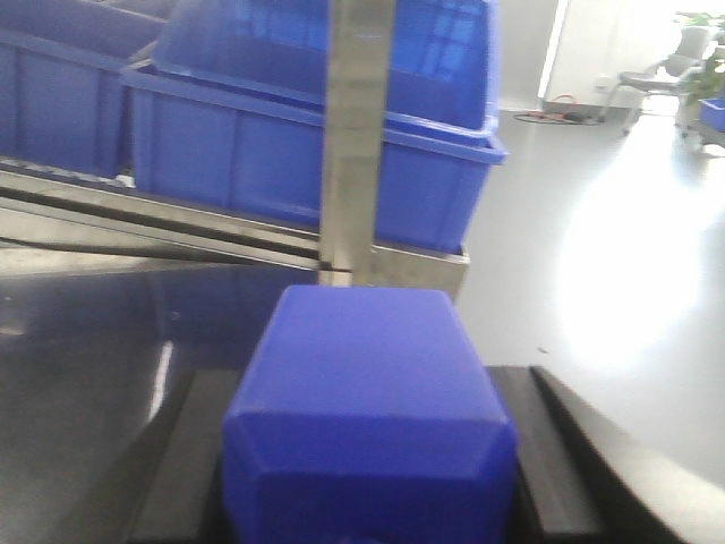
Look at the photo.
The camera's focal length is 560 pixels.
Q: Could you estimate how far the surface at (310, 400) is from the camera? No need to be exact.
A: 0.08 meters
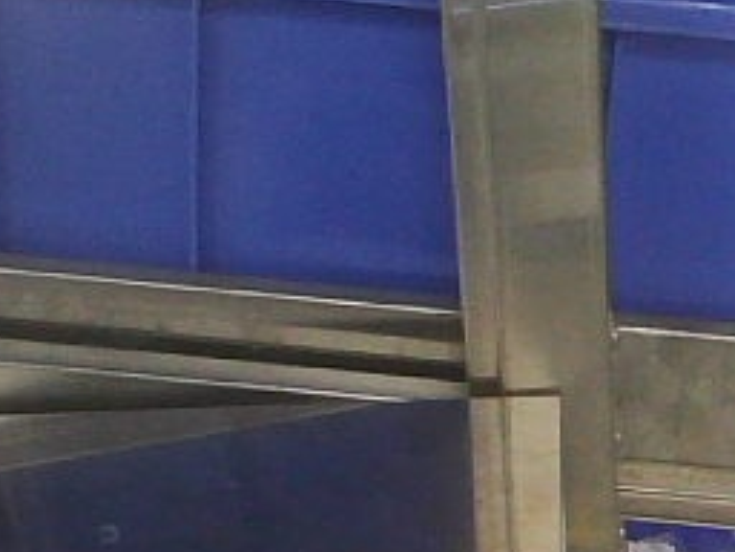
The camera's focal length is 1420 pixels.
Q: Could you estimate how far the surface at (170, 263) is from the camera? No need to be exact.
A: 0.70 meters
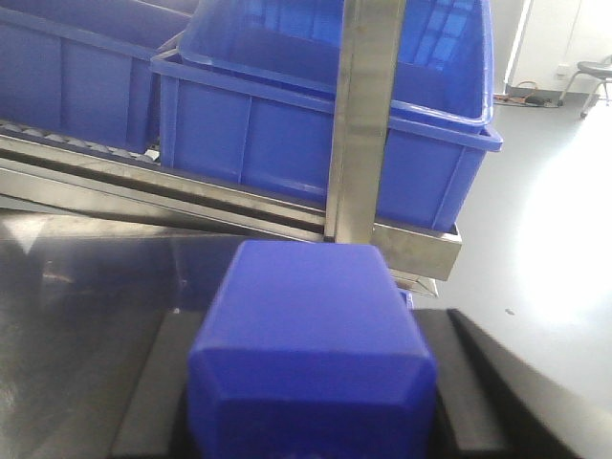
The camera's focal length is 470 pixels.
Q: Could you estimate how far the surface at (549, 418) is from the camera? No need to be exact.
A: 0.07 meters
